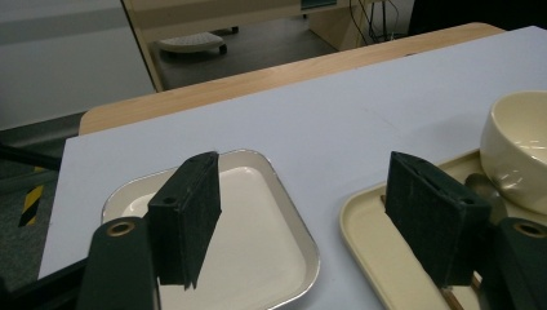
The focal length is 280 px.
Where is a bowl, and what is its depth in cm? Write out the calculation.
Pixel: (525, 138)
Edge pixels: (513, 93), (513, 202)
Size in pixels = 202 − 93 = 109 px
Physical size ≈ 9.9 cm
Depth = focal length × physical size / size in pixels = 280 × 9.9 / 109 = 25.4 cm
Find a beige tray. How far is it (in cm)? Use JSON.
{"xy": [407, 291], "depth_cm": 19.5}
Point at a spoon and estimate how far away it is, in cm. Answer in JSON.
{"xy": [477, 181], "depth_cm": 23.5}
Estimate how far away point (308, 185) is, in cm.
26.9
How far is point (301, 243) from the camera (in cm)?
22.1
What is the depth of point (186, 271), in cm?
7.0
